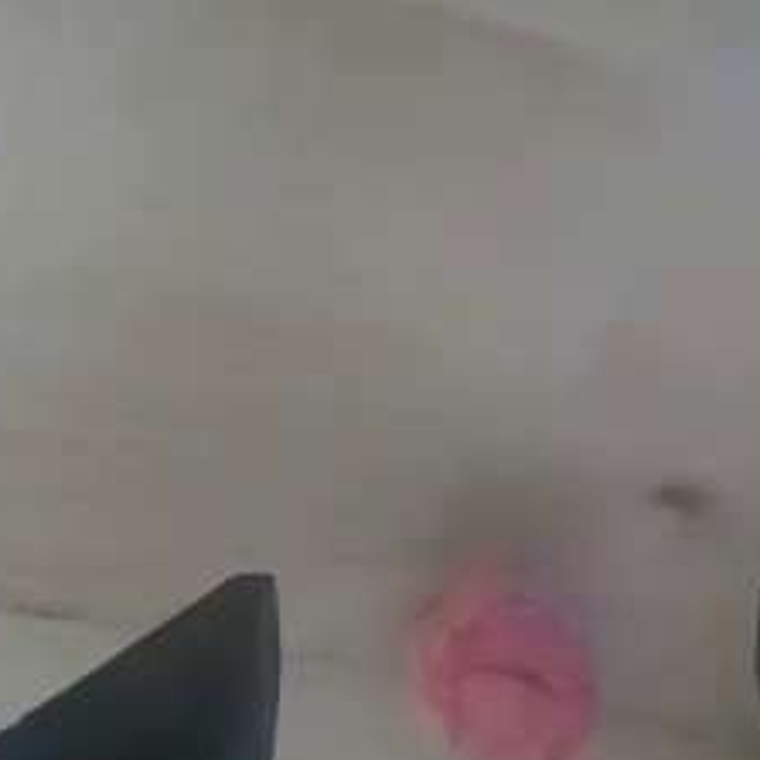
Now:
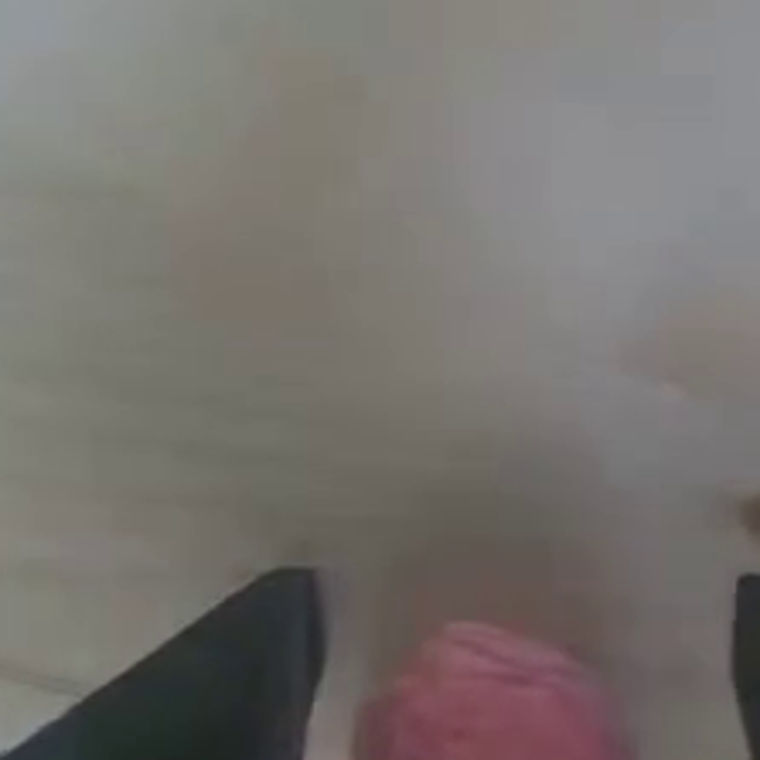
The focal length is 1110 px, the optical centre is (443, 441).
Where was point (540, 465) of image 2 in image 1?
[524, 465]
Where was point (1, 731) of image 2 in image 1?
hidden
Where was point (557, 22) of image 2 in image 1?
[514, 182]
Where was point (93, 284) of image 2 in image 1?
[228, 366]
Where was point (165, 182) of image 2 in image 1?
[272, 298]
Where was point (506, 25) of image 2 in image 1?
[482, 187]
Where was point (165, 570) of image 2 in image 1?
[281, 553]
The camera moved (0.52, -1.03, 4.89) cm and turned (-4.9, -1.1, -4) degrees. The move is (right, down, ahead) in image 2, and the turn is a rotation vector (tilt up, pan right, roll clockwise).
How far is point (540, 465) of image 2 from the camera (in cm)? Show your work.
Match in image 1: (524, 465)
Lens distortion: small
Without the rotation = (524, 465) rotated by (4.9, 1.1, 4) degrees = (547, 376)
Shift in y = 376 − 465 = -89 px
Pixels from centre = 376 − 441 = -65 px
Depth = (focal length × move down − pixels from centre × move ahead) ÷ shift = (1110 × (-1.03) − (-65) × 4.89) ÷ (-89) = (-1143.3 − (-317.85)) ÷ (-89) = -825.45 ÷ (-89) = 9.3 cm
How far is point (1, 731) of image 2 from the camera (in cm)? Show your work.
Match in image 1: hidden, so can't triangulate
Depth by eye ≈ 9.7 cm
